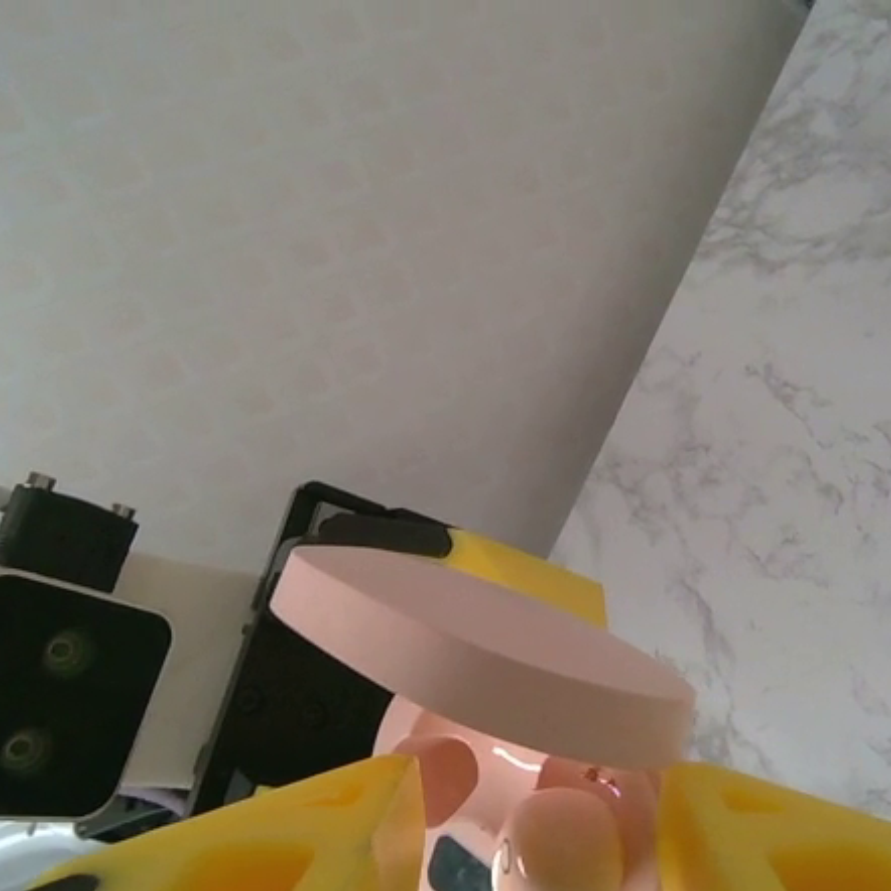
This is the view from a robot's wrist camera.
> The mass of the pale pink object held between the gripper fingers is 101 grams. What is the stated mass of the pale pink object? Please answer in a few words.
101 grams
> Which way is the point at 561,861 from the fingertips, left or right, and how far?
0.2 cm to the right, approximately.
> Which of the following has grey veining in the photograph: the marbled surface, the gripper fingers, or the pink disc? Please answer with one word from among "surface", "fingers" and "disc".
surface
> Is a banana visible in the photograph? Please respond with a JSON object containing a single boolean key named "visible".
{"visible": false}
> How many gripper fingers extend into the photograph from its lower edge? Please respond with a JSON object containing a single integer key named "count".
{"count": 2}
